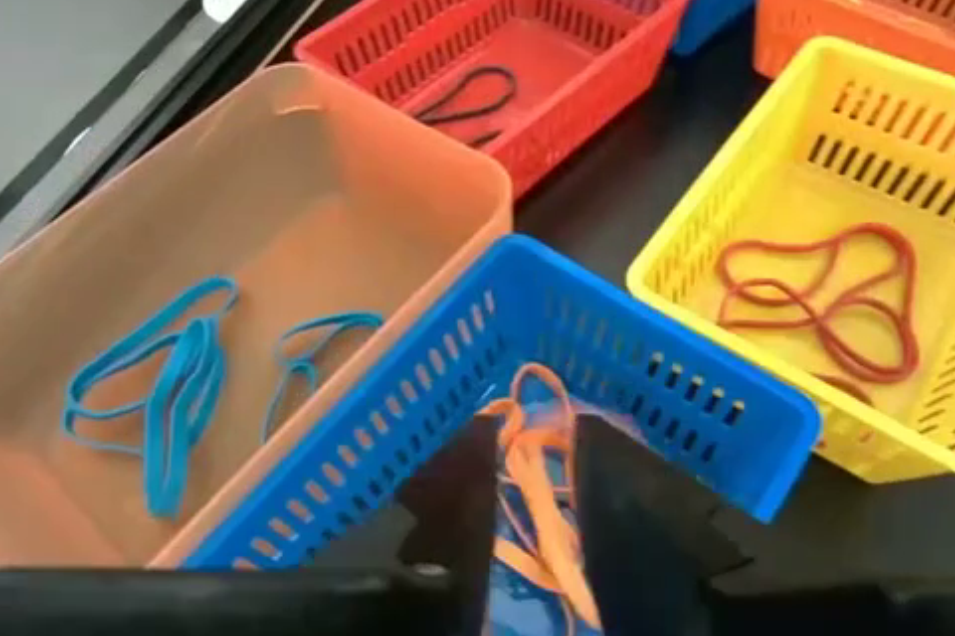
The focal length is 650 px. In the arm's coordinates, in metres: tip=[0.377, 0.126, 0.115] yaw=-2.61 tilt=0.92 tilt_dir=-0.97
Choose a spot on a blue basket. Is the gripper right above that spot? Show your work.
Blue basket: pixel (528, 309)
Spot straight below the gripper: (544, 580)
Gap right in the image ≈ -0.002 m
Gap up in the image ≈ 0.088 m
Image right, in the arm's axes = (cos(yaw), sin(yaw)) = (cos(-2.61), sin(-2.61)) = (-0.862, -0.507)
Image up, in the arm's axes = (-sin(yaw), cos(yaw)) = (0.507, -0.862)
Move = gap right × image right + gap up × image up = -0.002 × (-0.862, -0.507) + 0.088 × (0.507, -0.862) = (0.046, -0.075) m
Goal = tip + move = (0.377, 0.126) + (0.046, -0.075) = (0.423, 0.051) m
Distance to move = √(0.046² + (-0.075)²) = 0.088 m
Lined up (within 0.02 m)? 0.088 ≥ 0.02, so no
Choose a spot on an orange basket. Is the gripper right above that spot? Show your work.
Orange basket: pixel (343, 225)
Spot straight below the gripper: (544, 580)
Gap right in the image ≈ -0.084 m
Gap up in the image ≈ 0.157 m
Image right, in the arm's axes = (cos(yaw), sin(yaw)) = (cos(-2.61), sin(-2.61)) = (-0.862, -0.507)
Image up, in the arm's axes = (-sin(yaw), cos(yaw)) = (0.507, -0.862)
Move = gap right × image right + gap up × image up = -0.084 × (-0.862, -0.507) + 0.157 × (0.507, -0.862) = (0.152, -0.093) m
Goal = tip + move = (0.377, 0.126) + (0.152, -0.093) = (0.529, 0.033) m
Distance to move = √(0.152² + (-0.093)²) = 0.178 m
Lined up (within 0.02 m)? 0.178 ≥ 0.02, so no
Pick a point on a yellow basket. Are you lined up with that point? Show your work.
Yellow basket: pixel (874, 140)
Spot straight below the gripper: (544, 580)
Gap right in the image ≈ 0.145 m
Gap up in the image ≈ 0.169 m
Image right, in the arm's axes = (cos(yaw), sin(yaw)) = (cos(-2.61), sin(-2.61)) = (-0.862, -0.507)
Image up, in the arm's axes = (-sin(yaw), cos(yaw)) = (0.507, -0.862)
Move = gap right × image right + gap up × image up = 0.145 × (-0.862, -0.507) + 0.169 × (0.507, -0.862) = (-0.039, -0.219) m
Goal = tip + move = (0.377, 0.126) + (-0.039, -0.219) = (0.338, -0.093) m
Distance to move = √((-0.039)² + (-0.219)²) = 0.222 m
Lined up (within 0.02 m)? 0.222 ≥ 0.02, so no
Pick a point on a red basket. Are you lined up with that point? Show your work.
Red basket: pixel (573, 26)
Spot straight below the gripper: (544, 580)
Gap right in the image ≈ 0.030 m
Gap up in the image ≈ 0.280 m
Image right, in the arm's axes = (cos(yaw), sin(yaw)) = (cos(-2.61), sin(-2.61)) = (-0.862, -0.507)
Image up, in the arm's axes = (-sin(yaw), cos(yaw)) = (0.507, -0.862)
Move = gap right × image right + gap up × image up = 0.030 × (-0.862, -0.507) + 0.280 × (0.507, -0.862) = (0.116, -0.257) m
Goal = tip + move = (0.377, 0.126) + (0.116, -0.257) = (0.493, -0.131) m
Distance to move = √(0.116² + (-0.257)²) = 0.282 m
Lined up (within 0.02 m)? 0.282 ≥ 0.02, so no
